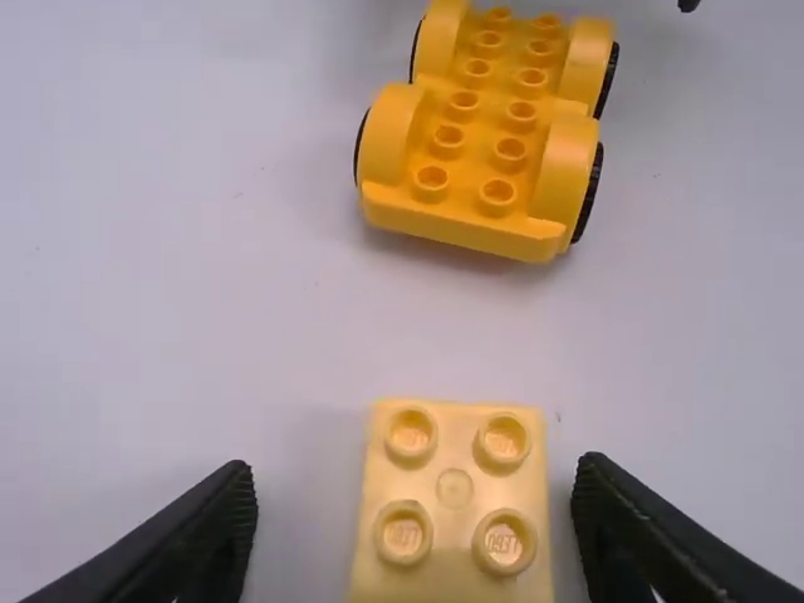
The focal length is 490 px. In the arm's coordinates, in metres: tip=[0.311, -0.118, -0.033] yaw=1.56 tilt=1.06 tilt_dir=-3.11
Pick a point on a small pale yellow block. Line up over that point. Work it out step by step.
Small pale yellow block: pixel (452, 491)
Going straight down, the gripper lands at: (415, 484)
Gap right in the picture ≈ 0.007 m
Gap up in the picture ≈ -0.004 m
Picture right, in the arm's axes = (cos(yaw), sin(yaw)) = (cos(1.56), sin(1.56)) = (0.011, 1.000)
Picture up, in the arm's axes = (-sin(yaw), cos(yaw)) = (-1.000, 0.011)
Move = gap right × picture right + gap up × picture up = 0.007 × (0.011, 1.000) + (-0.004) × (-1.000, 0.011) = (0.004, 0.007) m
New position = tip + move = (0.311, -0.118) + (0.004, 0.007) = (0.315, -0.111) m
Distance to move = √(0.004² + 0.007²) = 0.008 m
Already lined up (within 0.02 m)? 0.008 < 0.02, so yes
